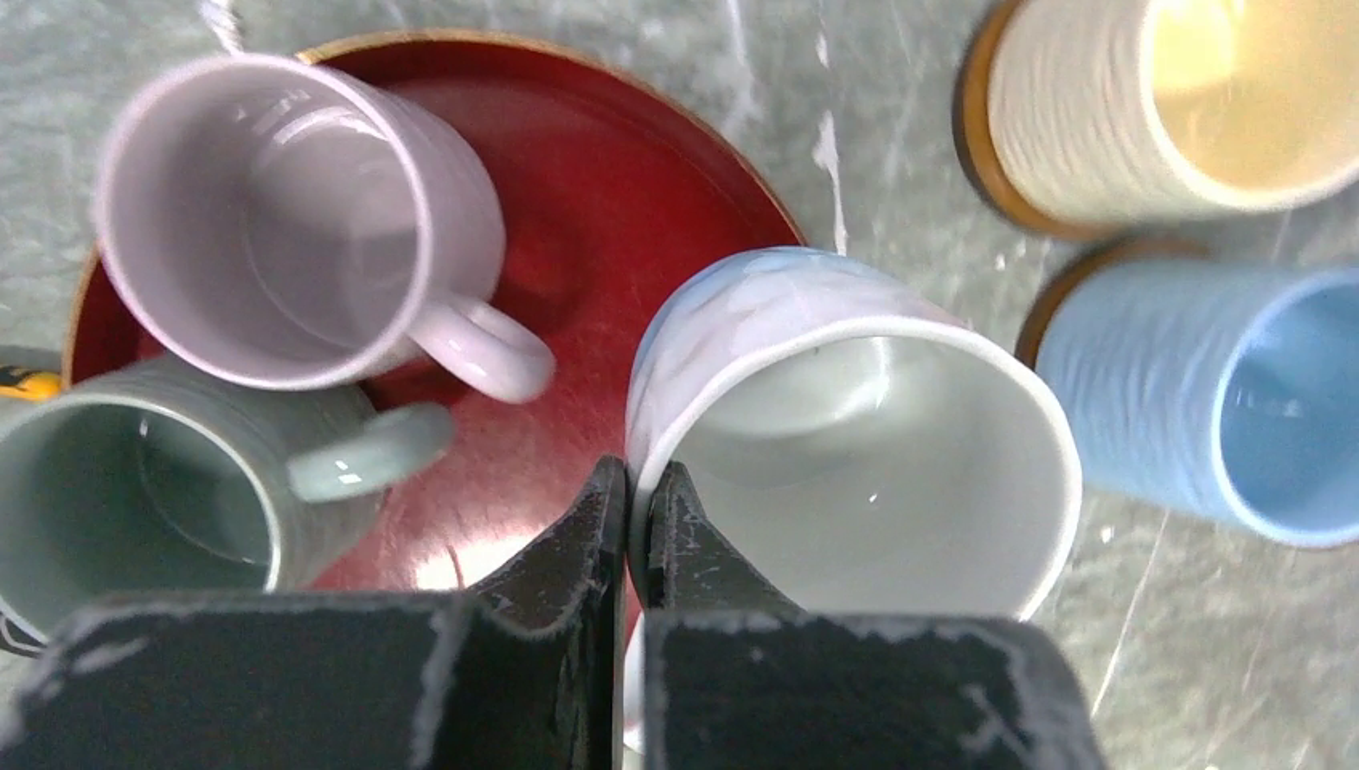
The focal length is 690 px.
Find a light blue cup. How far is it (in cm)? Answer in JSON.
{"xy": [1201, 352], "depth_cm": 22.1}
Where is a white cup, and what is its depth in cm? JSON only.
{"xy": [298, 223], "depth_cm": 26.4}
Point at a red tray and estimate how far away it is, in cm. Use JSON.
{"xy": [635, 199], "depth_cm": 27.8}
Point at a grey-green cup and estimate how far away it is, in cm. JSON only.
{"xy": [191, 482], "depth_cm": 28.0}
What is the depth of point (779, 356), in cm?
11.6
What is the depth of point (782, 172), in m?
0.285
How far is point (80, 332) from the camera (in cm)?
25.0
